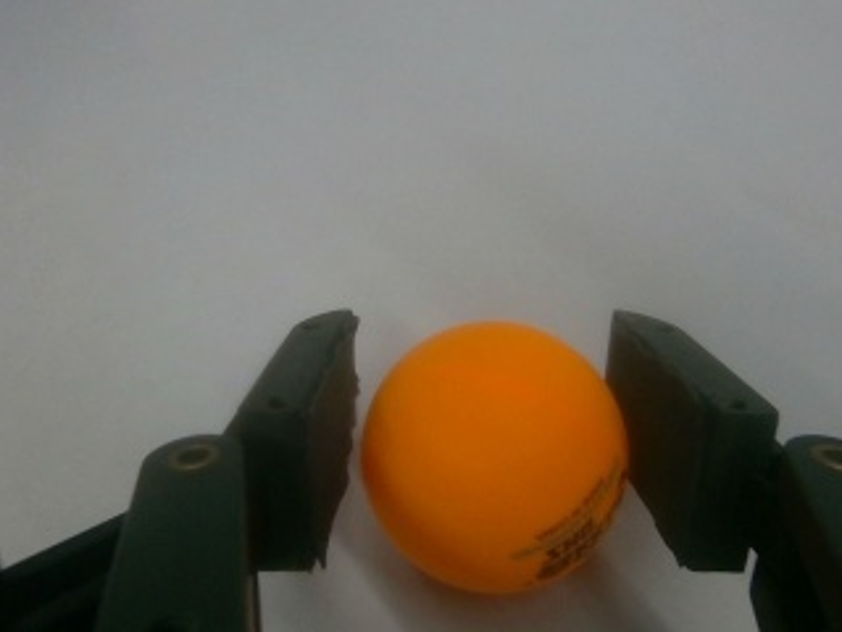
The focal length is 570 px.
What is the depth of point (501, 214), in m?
0.142
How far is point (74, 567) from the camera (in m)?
0.061
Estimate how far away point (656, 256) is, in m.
0.136
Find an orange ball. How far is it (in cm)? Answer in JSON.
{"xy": [493, 456], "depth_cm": 7.3}
